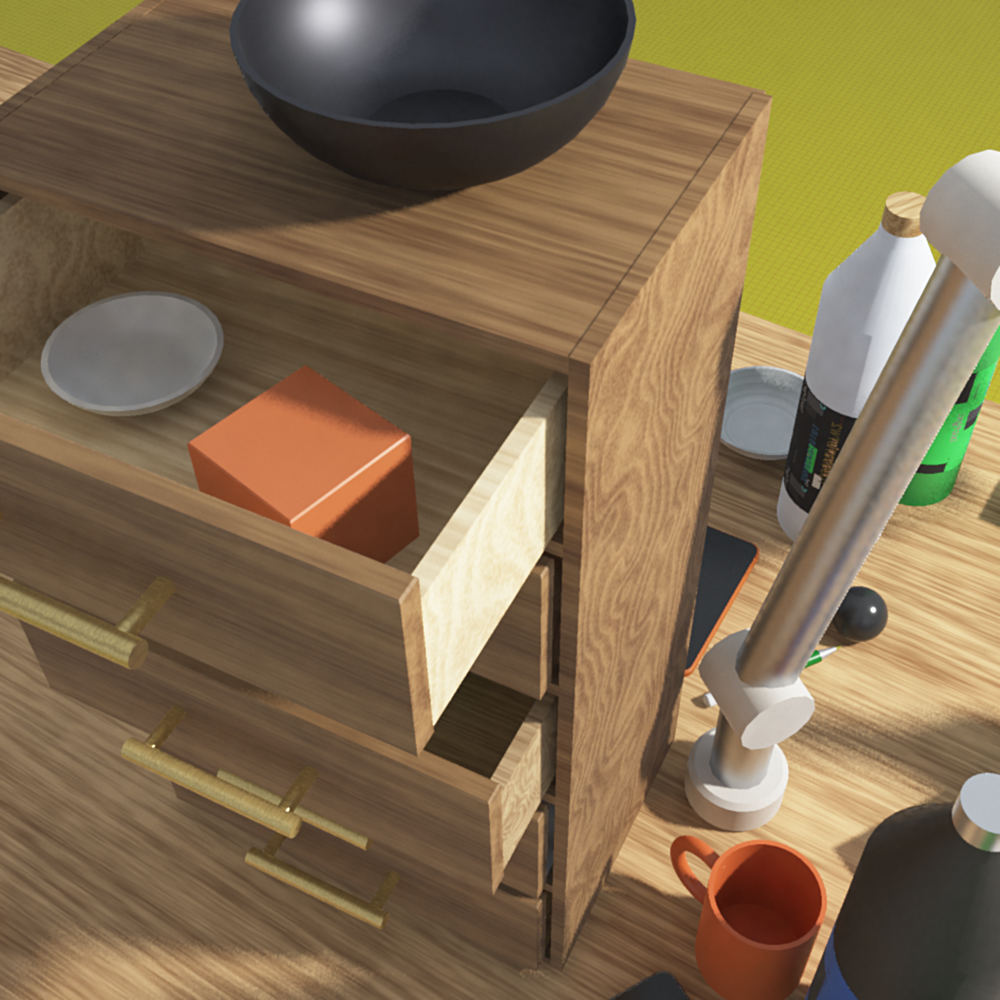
how far is the bowl at pixel (132,353) from the mug at pixel (758,909) in real life Answer: 0.545 metres
how far is the ball at pixel (861,615) from the point at (813,962) in real life Answer: 0.262 metres
how far is the point at (903,496) from the point at (553,812) in real life Answer: 0.516 metres
how far is the point at (954,987) from the point at (991,79) in real life Answer: 2.760 metres
how far is the point at (793,513) from the point at (405,620) in real life Answer: 0.708 metres
